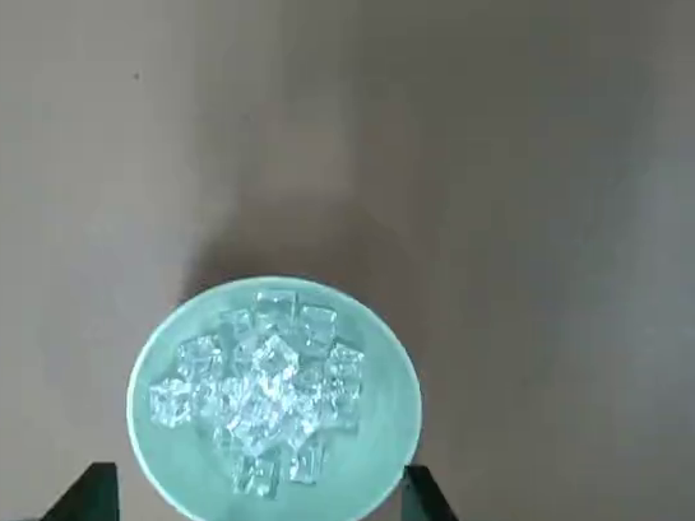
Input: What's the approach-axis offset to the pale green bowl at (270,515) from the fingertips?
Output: 9.9 cm forward.
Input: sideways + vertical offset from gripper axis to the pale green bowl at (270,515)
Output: 0.3 cm left, 7.0 cm down.
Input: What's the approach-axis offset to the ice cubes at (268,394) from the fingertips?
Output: 10.3 cm forward.
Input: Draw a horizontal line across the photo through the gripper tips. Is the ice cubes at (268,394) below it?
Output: No.
